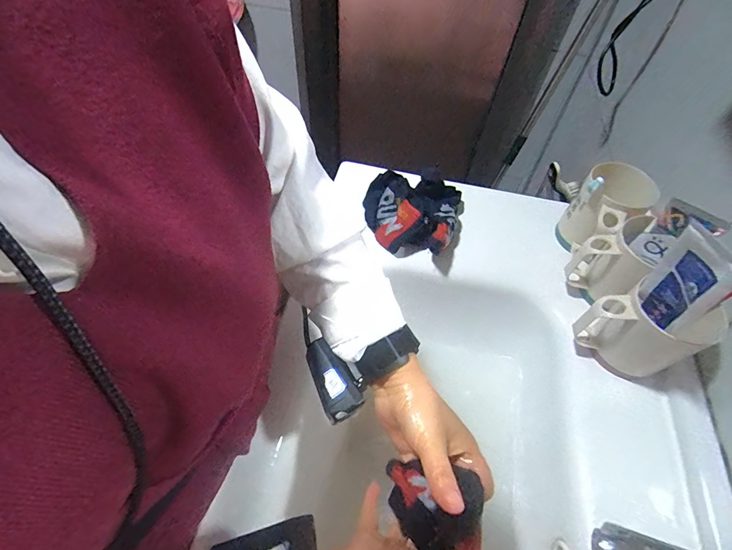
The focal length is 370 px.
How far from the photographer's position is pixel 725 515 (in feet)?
1.12

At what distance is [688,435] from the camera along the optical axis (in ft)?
1.25

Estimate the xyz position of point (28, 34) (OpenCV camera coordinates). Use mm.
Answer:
(-127, -90, 139)

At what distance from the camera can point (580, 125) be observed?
35.30 inches

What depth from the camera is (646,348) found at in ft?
1.29

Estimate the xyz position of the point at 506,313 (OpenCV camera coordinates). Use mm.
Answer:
(188, 52, 492)

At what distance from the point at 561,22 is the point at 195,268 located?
37.97 inches

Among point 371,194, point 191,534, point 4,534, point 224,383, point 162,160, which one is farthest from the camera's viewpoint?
point 371,194

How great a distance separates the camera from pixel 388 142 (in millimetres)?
1390

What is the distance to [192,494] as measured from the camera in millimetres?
295

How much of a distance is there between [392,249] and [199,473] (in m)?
0.33

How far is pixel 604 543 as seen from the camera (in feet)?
0.80

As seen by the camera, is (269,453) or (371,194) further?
(371,194)

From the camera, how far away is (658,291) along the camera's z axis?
1.118ft

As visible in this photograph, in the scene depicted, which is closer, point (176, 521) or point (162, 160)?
point (162, 160)

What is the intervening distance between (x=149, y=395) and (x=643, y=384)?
48.6 centimetres

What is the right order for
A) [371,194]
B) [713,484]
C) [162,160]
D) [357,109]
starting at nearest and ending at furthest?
1. [162,160]
2. [713,484]
3. [371,194]
4. [357,109]

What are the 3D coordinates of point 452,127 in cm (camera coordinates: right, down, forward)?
(28.2, -48.2, 121.0)

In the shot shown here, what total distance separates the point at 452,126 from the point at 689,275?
102.9 cm

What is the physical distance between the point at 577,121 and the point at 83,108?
102.7 centimetres

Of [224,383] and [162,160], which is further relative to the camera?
[224,383]

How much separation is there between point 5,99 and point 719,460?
580 millimetres

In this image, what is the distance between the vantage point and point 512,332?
0.50 m
